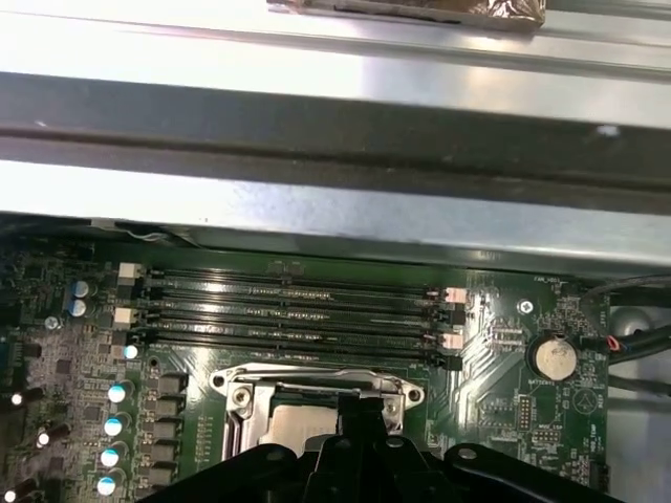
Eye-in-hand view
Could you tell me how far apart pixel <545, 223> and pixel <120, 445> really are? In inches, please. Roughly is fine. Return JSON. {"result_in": 8}
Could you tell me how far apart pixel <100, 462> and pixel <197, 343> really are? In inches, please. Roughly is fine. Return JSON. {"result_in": 3}
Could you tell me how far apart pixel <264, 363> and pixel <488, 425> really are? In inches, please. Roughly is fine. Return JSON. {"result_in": 4}
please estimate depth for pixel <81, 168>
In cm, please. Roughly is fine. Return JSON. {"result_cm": 5}
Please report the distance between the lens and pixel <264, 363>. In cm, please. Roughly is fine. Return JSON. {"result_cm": 20}
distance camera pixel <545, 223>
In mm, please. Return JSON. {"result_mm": 56}
